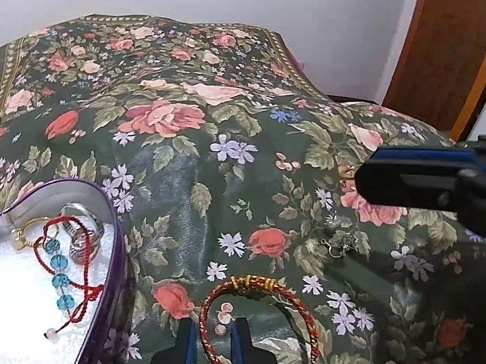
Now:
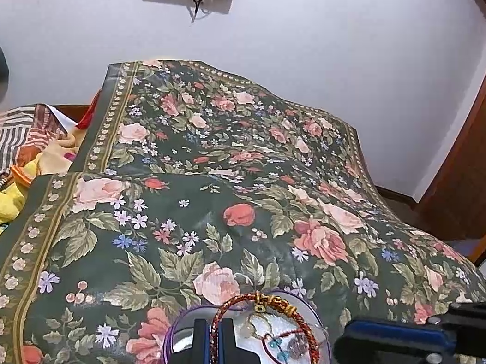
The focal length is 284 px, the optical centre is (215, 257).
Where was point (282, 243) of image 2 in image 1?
[103, 133]
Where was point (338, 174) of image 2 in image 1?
[261, 77]
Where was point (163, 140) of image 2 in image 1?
[49, 96]
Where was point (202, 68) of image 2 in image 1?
[95, 20]
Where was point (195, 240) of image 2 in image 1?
[16, 167]
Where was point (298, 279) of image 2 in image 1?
[121, 166]
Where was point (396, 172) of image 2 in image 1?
[350, 78]
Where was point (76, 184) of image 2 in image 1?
out of view
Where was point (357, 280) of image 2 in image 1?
[214, 146]
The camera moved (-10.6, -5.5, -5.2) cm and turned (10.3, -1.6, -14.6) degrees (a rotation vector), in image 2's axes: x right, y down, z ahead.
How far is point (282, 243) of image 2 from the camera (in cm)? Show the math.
Match in image 1: (103, 133)
Lens distortion: too large to triangulate
Estimated depth ≈ 23.2 cm
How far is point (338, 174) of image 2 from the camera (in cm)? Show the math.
Match in image 1: (261, 77)
Lens distortion: too large to triangulate
Estimated depth ≈ 65.8 cm
